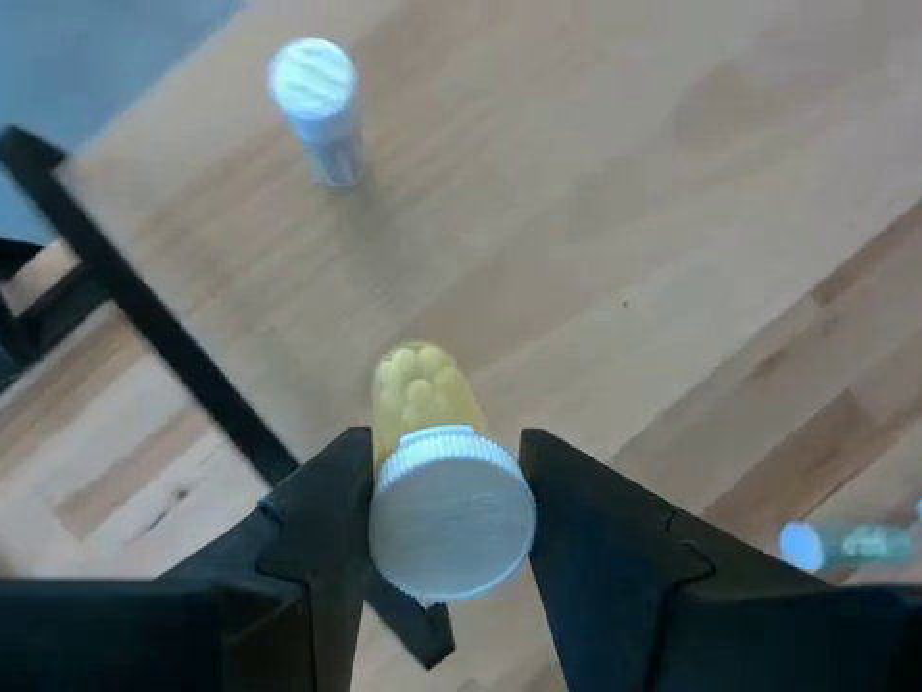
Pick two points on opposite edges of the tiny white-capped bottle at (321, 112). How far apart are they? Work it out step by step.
Physical span ≈ 1.7 cm
Edges: (284, 114), (359, 111)
Span in pixels = √((359 − 284)² + (114 − 111)²) = 75 px
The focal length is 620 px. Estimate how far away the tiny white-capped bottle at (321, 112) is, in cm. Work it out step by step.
Distance = focal length × physical span / span in pixels = 620 × 1.7 / 75 = 14.1 cm
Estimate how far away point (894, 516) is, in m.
0.36
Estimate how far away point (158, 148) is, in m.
0.21
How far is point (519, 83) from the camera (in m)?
0.21
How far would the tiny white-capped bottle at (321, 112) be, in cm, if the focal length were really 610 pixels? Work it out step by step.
Distance = focal length × physical span / span in pixels = 610 × 1.7 / 75 = 13.8 cm
